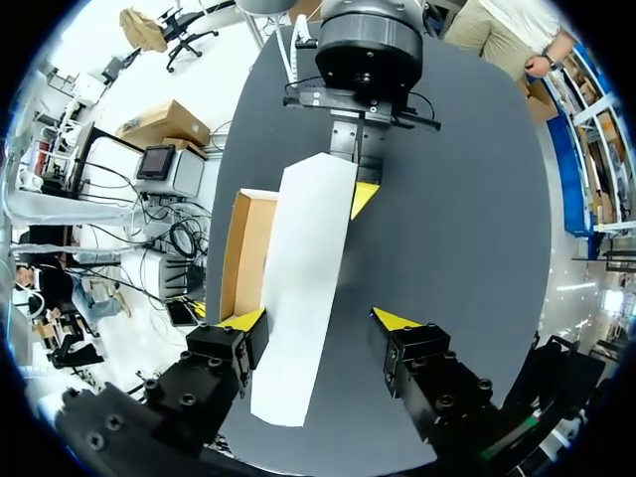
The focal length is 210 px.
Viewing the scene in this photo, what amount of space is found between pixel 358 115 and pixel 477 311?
344mm

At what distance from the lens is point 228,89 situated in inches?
45.04

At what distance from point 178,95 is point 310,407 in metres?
2.215

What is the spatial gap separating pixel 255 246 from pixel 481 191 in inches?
14.96

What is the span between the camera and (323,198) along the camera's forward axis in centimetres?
12.6

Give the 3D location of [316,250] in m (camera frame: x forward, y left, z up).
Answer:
(0.102, 0.002, -0.006)

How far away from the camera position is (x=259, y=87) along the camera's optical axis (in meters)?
0.310

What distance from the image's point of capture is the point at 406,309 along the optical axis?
278 millimetres

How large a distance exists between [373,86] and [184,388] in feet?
0.637

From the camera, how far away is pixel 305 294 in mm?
99

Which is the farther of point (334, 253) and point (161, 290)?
point (161, 290)

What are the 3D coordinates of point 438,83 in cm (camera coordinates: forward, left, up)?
(28.1, -23.6, 31.0)

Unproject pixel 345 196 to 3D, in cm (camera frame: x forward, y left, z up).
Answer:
(12.8, -1.6, 2.7)

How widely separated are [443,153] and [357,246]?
0.213 m

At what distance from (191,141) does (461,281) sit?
4.616 feet

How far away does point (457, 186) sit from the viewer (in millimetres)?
276

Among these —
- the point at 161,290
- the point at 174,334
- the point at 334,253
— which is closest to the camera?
the point at 334,253

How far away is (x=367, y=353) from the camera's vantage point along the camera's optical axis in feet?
0.919

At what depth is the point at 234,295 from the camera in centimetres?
29.4

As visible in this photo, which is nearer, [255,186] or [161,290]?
[255,186]

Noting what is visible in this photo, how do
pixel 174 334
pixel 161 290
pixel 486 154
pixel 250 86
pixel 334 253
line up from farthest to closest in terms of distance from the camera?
pixel 174 334 > pixel 161 290 > pixel 250 86 > pixel 486 154 > pixel 334 253

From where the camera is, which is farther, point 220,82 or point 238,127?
point 220,82

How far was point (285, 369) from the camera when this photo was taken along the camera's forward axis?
0.333ft
